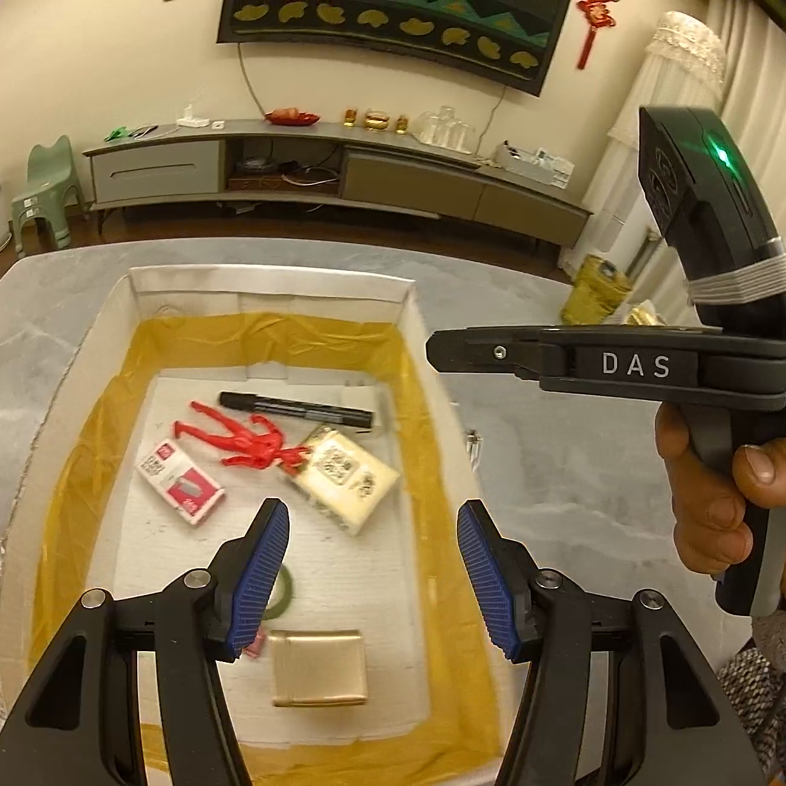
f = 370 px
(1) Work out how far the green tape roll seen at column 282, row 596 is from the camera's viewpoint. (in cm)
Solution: 22.6
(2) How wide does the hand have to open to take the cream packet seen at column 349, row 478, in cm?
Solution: 6.3
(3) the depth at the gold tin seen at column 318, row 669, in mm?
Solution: 164
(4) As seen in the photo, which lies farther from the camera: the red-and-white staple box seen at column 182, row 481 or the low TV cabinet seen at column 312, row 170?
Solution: low TV cabinet
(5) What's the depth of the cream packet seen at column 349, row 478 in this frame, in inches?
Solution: 10.4
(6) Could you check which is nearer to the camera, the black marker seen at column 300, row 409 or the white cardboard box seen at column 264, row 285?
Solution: white cardboard box
